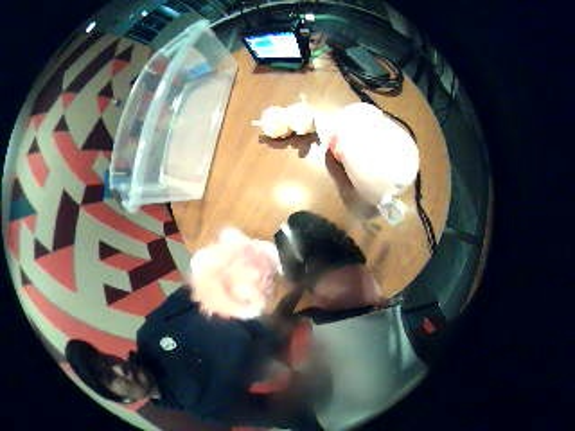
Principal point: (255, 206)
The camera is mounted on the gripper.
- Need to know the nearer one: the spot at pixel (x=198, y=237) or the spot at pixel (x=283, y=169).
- The spot at pixel (x=283, y=169)
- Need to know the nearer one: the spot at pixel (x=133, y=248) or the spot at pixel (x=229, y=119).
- The spot at pixel (x=229, y=119)
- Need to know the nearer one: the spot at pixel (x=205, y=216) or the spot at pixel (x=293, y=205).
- The spot at pixel (x=293, y=205)
